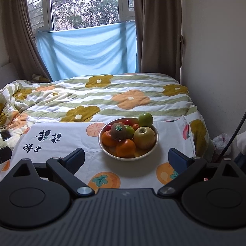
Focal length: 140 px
**Question:** which one closer to camera, the metal bowl seen at (153, 147) or the flowered quilt seen at (85, 98)?
**Answer:** the metal bowl

**Question:** What distance separates the yellow-green apple seen at (144, 139) from the camera (centimeters)?
**Answer:** approximately 42.1 cm

**Question:** farther from camera: the surface at (152, 96) or the green apple seen at (146, 119)?
**Answer:** the surface at (152, 96)

**Question:** I want to know how far the surface at (208, 109) is from the camera. [centimeters]
**Answer:** approximately 99.4 cm

